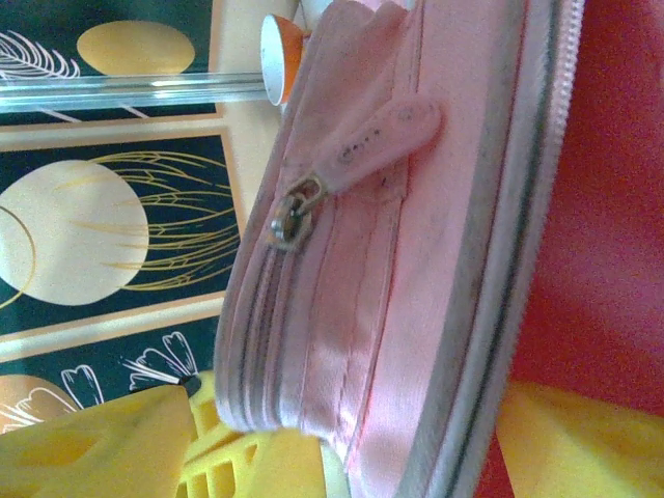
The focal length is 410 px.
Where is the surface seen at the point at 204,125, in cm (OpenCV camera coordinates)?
(-25.1, -25.4, 80.9)

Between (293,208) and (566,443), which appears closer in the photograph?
(566,443)

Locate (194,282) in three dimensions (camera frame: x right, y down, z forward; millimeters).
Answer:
(-257, 55, 766)

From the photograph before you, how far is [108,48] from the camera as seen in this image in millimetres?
653

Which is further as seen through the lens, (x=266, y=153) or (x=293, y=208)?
(x=266, y=153)

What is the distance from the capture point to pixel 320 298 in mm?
98

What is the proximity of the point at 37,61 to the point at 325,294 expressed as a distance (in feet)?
2.59

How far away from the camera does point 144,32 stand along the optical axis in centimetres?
63.7

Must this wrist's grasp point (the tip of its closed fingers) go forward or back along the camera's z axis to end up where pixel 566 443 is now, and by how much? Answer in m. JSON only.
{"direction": "back", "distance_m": 0.028}

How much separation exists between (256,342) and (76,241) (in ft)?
2.47

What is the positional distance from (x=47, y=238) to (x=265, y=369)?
0.77 meters

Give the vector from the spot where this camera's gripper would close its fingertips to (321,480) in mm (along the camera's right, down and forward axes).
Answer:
(-5, 36, 33)

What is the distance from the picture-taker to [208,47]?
2.317 feet

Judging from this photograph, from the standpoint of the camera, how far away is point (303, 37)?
0.53 m

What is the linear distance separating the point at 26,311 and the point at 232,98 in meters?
0.54

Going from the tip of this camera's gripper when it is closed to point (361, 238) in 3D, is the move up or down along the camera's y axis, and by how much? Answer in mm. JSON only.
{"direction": "up", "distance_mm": 38}

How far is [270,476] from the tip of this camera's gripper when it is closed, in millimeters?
46

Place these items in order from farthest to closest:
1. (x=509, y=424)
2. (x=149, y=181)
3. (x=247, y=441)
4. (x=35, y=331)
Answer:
1. (x=149, y=181)
2. (x=35, y=331)
3. (x=247, y=441)
4. (x=509, y=424)

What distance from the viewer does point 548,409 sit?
74mm

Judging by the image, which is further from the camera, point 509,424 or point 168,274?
point 168,274

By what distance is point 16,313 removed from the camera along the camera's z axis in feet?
2.19

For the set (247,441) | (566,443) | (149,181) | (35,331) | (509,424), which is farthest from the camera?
(149,181)

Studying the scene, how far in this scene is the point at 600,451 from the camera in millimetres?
61

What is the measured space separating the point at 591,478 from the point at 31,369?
0.82 metres

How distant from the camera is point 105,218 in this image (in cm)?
72.9

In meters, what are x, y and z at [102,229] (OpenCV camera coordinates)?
(-0.409, -0.042, 0.726)

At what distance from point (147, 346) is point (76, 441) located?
2.375ft
